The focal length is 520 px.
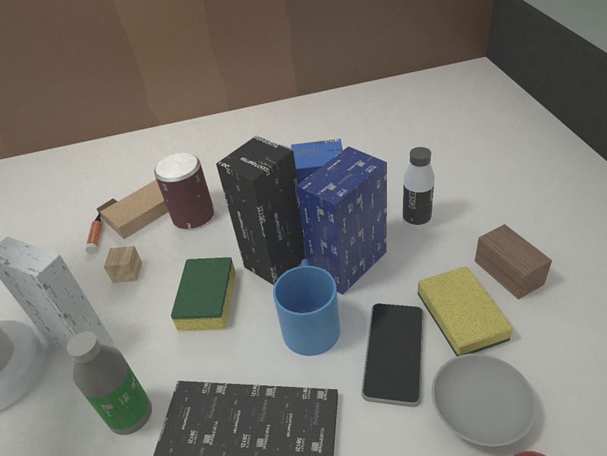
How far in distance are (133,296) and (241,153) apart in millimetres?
285

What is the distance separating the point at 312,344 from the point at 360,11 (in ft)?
2.389

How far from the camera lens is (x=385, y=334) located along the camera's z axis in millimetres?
674

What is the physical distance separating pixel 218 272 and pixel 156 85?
515 millimetres

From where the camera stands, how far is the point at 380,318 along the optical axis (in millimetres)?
692

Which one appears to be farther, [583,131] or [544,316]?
[583,131]

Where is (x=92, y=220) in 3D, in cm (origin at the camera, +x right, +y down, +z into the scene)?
(-37.3, -1.4, 92.1)

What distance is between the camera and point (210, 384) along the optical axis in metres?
0.640

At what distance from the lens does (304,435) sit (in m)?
0.581

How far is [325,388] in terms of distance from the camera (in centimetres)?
62.1

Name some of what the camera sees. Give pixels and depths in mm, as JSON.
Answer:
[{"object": "sponge", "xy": [463, 311], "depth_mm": 663}, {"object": "box", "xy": [264, 207], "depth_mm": 665}, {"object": "block", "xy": [512, 261], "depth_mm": 687}]

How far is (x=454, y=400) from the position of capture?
23.71 inches

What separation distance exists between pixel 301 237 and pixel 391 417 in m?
0.282

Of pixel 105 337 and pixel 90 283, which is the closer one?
pixel 105 337

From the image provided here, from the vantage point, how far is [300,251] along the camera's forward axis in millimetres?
774

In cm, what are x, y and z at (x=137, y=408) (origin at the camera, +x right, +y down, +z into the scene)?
(-19.3, 21.0, 60.5)

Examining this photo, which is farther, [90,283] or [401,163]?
[401,163]

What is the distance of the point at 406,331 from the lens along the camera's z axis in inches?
26.48
